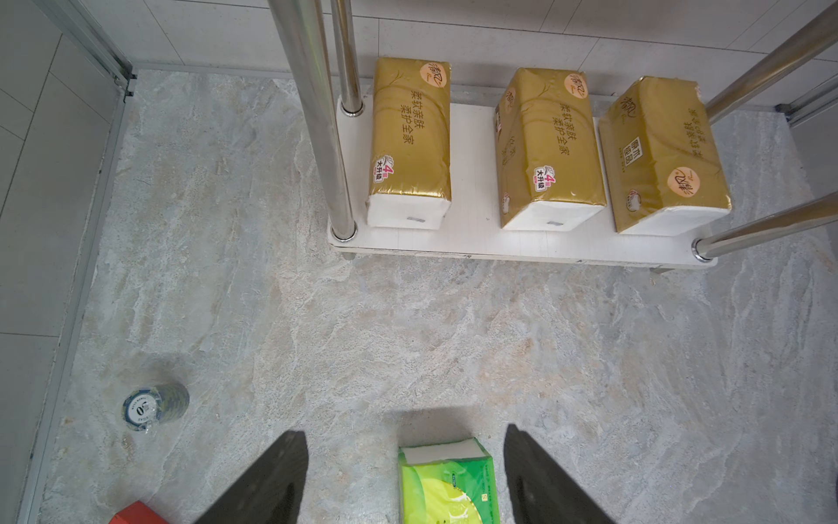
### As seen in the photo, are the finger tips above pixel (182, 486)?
yes

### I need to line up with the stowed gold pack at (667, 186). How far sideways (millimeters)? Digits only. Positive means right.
268

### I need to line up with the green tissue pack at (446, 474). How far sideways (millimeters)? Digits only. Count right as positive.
38

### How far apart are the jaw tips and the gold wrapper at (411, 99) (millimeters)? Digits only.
289

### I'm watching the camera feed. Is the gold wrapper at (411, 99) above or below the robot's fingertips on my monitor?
above

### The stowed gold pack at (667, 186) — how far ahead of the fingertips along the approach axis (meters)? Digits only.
0.245

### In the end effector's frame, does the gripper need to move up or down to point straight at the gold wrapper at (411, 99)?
up

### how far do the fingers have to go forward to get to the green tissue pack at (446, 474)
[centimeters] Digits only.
11.2

